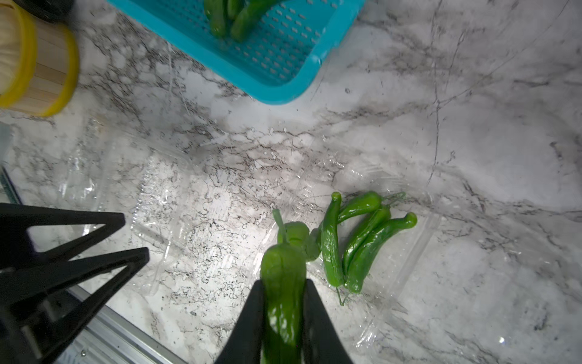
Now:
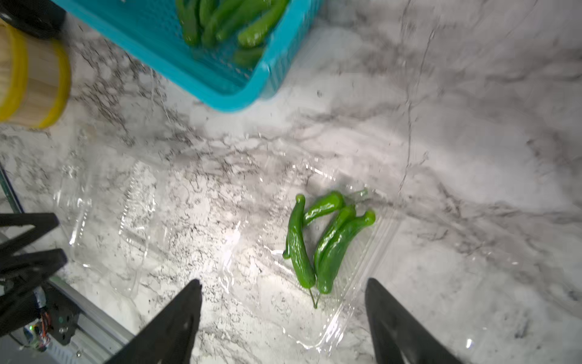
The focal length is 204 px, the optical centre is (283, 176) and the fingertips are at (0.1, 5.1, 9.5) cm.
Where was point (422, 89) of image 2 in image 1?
[450, 90]
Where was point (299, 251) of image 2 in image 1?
[333, 251]
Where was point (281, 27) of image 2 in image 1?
[334, 19]
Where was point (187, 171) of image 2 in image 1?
[207, 165]
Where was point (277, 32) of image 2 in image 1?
[330, 24]
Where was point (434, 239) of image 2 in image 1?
[458, 236]
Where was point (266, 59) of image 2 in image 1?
[316, 51]
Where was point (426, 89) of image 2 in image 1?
[454, 90]
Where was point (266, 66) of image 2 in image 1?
[316, 58]
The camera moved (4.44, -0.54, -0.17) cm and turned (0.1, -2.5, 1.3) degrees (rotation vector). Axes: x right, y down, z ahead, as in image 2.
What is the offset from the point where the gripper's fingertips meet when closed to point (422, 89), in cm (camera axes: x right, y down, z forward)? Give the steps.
Match in image 1: (450, 90)
Lens distortion: small
Corrected for the turn = (450, 90) rotated by (-0.1, 2.5, -1.3) degrees = (463, 83)
Shift in x = 463 - 422 = 41 px
Pixels from centre = 463 - 283 = 180 px
Depth = (focal length * move right - pixels from centre * move ahead) / shift = (204 * 4.44 - 180 * (-0.17)) / 41 = (905.76 - (-30.6)) / 41 = 936.36 / 41 = 22.8 cm
Right of the camera ~ 15.6 cm
Down from the camera ~ -9.1 cm
From the fingertips = (right, down, depth) - fingertips = (15.6, -9.1, 22.8) - (0.1, 5.1, 9.5) = (15.5, -14.2, 13.3) cm
Between the fingers? no
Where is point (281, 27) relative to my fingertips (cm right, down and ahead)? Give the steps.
Match in image 1: (334, 19)
Lens distortion: small
Corrected for the turn = (334, 19) rotated by (-0.1, 2.5, -1.3) degrees = (340, 17)
Shift in x = 340 - 281 = 59 px
Pixels from centre = 340 - 283 = 57 px
Depth = (focal length * move right - pixels from centre * move ahead) / shift = (204 * 4.44 - 57 * (-0.17)) / 59 = (905.76 - (-9.69)) / 59 = 915.45 / 59 = 15.5 cm
Right of the camera ~ -0.1 cm
Down from the camera ~ -10.6 cm
From the fingertips = (right, down, depth) - fingertips = (-0.1, -10.6, 15.5) - (0.1, 5.1, 9.5) = (-0.2, -15.7, 6.0) cm
Between the fingers? no
